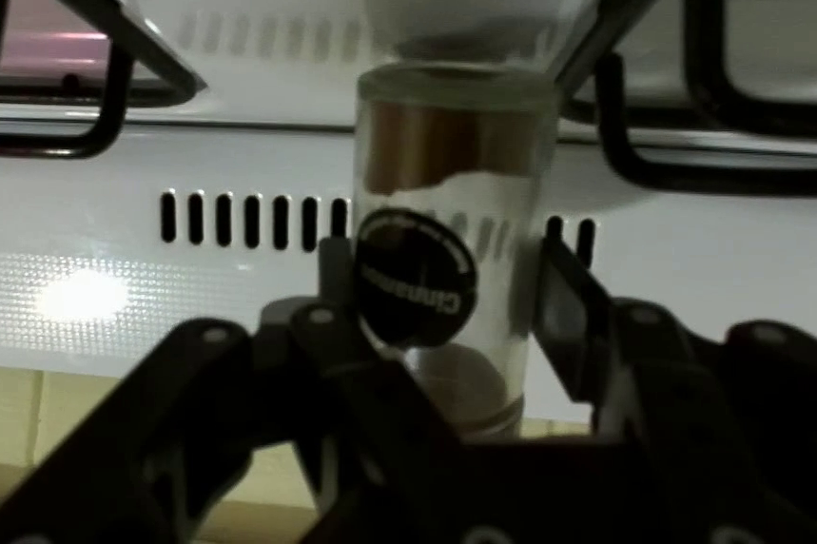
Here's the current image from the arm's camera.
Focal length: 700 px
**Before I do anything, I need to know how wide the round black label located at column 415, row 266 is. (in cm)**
2.6 centimetres

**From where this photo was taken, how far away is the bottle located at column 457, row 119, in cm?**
13.5 centimetres

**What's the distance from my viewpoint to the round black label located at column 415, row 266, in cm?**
14.2 centimetres

